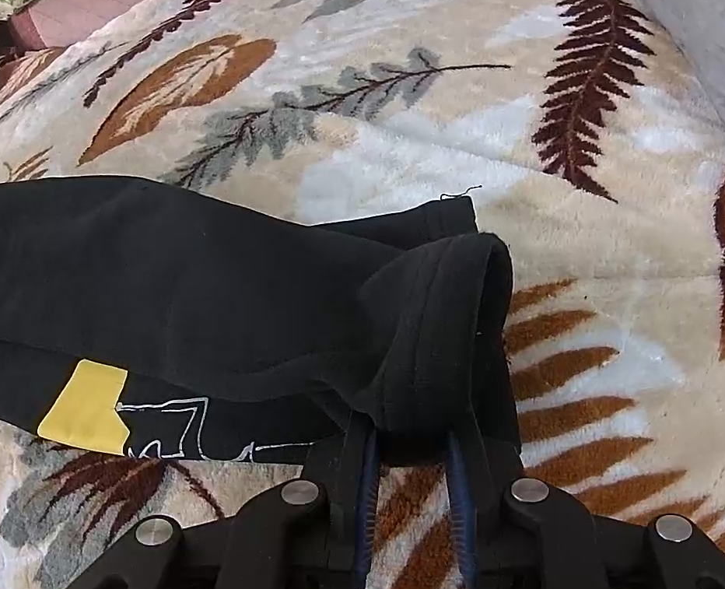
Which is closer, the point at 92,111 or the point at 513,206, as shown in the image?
the point at 513,206

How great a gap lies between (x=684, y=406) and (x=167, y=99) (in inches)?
14.09

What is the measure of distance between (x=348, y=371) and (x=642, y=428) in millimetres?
99

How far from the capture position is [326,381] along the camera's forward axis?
0.126 metres

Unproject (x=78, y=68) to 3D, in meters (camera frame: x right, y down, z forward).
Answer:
(-0.320, -0.241, 0.416)

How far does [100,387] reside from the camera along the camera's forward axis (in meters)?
0.192

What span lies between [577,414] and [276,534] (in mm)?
114

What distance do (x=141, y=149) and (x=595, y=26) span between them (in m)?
0.308

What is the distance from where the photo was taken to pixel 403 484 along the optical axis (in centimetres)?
14.5

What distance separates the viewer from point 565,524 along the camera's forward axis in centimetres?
6.5

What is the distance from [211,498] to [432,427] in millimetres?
100

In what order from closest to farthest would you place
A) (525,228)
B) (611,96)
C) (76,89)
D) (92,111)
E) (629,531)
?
(629,531)
(525,228)
(611,96)
(92,111)
(76,89)

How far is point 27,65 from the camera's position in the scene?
478mm

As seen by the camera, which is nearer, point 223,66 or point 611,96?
point 611,96

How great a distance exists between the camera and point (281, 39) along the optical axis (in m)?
0.313

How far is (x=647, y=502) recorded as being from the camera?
4.74 inches

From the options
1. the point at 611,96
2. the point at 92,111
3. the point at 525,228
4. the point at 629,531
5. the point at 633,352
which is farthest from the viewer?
the point at 92,111

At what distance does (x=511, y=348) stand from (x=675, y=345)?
62 millimetres

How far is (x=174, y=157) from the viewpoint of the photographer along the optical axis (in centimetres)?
27.1

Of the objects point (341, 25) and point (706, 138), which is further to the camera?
point (341, 25)

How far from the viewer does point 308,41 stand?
301 mm

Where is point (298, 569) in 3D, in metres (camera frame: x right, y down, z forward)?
(-0.011, 0.043, 0.065)

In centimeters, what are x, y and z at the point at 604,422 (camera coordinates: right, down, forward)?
(7.8, 4.3, 13.9)
